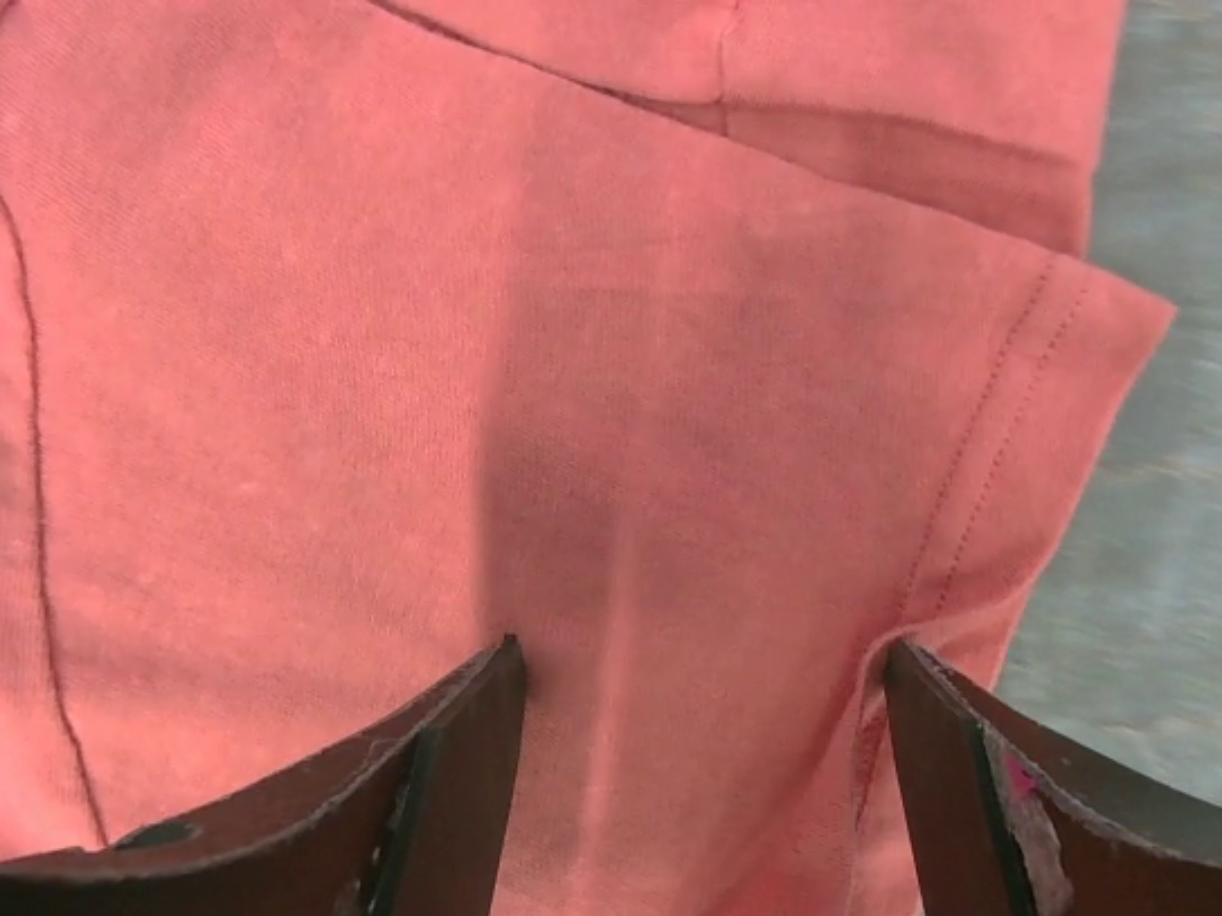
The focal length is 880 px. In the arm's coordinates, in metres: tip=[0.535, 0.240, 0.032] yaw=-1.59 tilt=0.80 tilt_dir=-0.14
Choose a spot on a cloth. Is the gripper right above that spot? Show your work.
Cloth: pixel (412, 349)
Spot straight below the gripper: (697, 653)
Error right in the image ~ -0.048 m
Error up in the image ~ 0.053 m
Image right, in the arm's axes = (cos(yaw), sin(yaw)) = (cos(-1.59), sin(-1.59)) = (-0.019, -1.000)
Image up, in the arm's axes = (-sin(yaw), cos(yaw)) = (1.000, -0.019)
Move = error right * image right + error up * image up = -0.048 * (-0.019, -1.000) + 0.053 * (1.000, -0.019) = (0.054, 0.047) m
New position = tip + move = (0.535, 0.240) + (0.054, 0.047) = (0.589, 0.287) m
Length of the move = sqrt(0.054**2 + 0.047**2) = 0.072 m
Lined up (within 0.02 m)? 0.072 >= 0.02, so no
